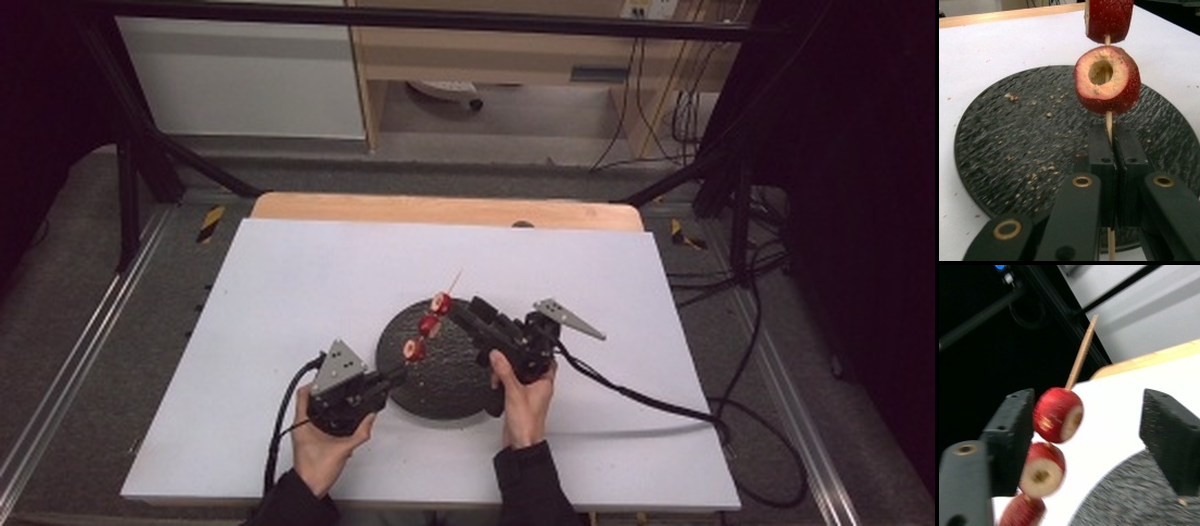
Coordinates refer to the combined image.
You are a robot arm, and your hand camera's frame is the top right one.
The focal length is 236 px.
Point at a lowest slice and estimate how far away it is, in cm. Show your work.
Position in the image: (1106, 80)
Edge pixels: (1075, 80), (1140, 80)
Apparent size = 1140 - 1075 = 65 px
True size ≈ 2.7 cm
Distance from the camera = focal length · true size / apparent size = 236 · 2.7 / 65 = 9.8 cm
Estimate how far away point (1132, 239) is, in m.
0.143
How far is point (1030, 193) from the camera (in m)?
0.165
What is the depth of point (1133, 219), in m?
0.079
